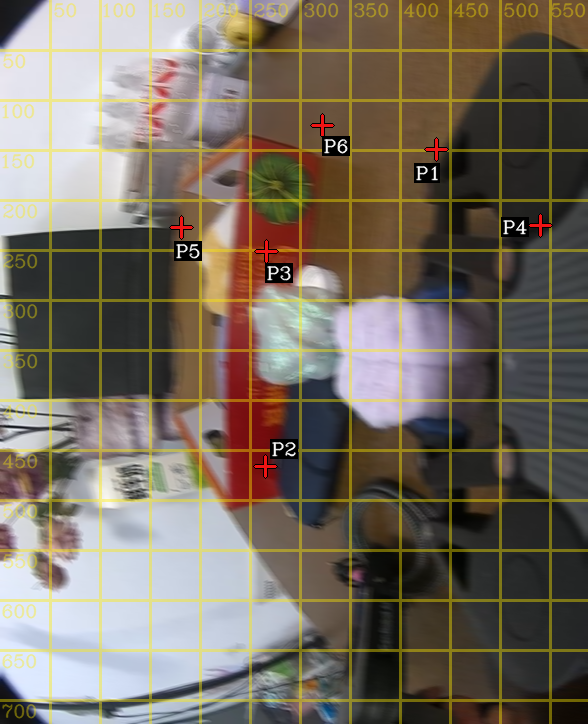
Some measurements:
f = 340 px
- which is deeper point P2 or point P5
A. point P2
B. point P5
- B. point P5
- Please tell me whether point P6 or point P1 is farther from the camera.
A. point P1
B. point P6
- B. point P6
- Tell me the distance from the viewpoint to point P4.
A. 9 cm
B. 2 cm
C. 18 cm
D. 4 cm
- D. 4 cm
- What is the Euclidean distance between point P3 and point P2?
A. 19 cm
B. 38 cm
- A. 19 cm
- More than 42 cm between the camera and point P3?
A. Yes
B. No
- B. No
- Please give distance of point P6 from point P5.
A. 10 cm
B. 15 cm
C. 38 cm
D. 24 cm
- D. 24 cm
